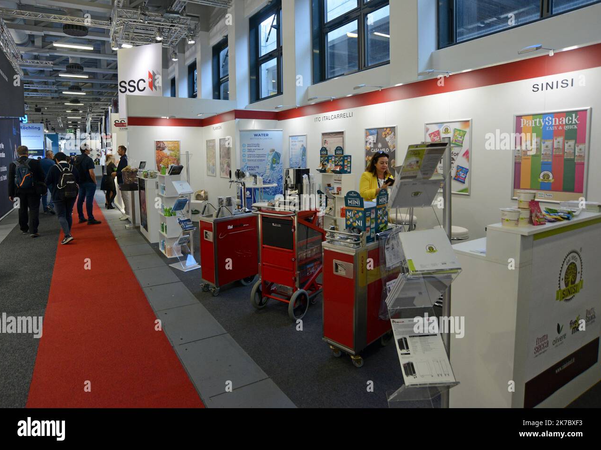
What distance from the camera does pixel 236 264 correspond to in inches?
196

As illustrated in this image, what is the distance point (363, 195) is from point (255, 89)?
24.5ft

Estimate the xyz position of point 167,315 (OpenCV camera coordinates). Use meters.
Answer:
(-1.35, 0.92, 4.18)

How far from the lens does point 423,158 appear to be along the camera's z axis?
1782 mm

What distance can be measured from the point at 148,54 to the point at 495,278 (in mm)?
10104

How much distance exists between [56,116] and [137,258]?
31.4m

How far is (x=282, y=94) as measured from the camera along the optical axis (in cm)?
930

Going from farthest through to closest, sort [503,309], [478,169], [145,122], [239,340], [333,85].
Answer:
1. [145,122]
2. [333,85]
3. [478,169]
4. [239,340]
5. [503,309]

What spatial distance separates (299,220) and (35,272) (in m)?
4.11

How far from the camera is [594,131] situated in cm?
396

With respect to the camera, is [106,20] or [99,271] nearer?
[99,271]

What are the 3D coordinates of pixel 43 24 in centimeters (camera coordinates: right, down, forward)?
(-768, -600, 1232)

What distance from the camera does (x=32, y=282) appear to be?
528 centimetres

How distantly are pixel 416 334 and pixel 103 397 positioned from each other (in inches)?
83.1

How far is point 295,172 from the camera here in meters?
6.71

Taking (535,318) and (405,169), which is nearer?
(405,169)

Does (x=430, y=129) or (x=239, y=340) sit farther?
(x=430, y=129)

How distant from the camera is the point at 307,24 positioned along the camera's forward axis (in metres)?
8.41

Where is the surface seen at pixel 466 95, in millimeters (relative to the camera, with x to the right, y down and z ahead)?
(2069, -1610, 5139)

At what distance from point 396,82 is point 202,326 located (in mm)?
4329

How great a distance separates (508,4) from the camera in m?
5.13

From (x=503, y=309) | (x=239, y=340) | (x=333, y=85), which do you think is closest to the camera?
(x=503, y=309)
